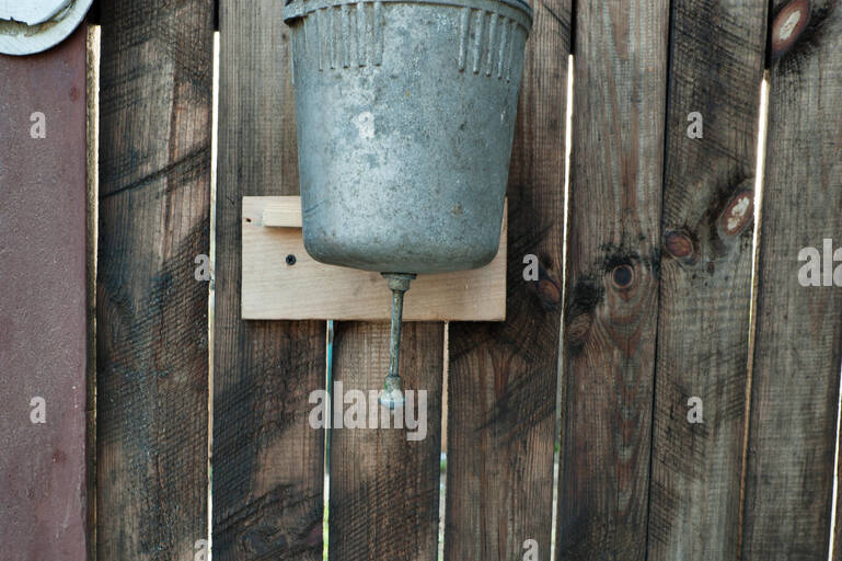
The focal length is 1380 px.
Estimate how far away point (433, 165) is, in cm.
112.9
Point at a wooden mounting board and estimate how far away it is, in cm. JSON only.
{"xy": [347, 283], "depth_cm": 131.9}
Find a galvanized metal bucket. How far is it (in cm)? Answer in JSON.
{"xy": [405, 117], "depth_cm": 112.0}
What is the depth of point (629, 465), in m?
1.373
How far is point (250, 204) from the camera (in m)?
1.311
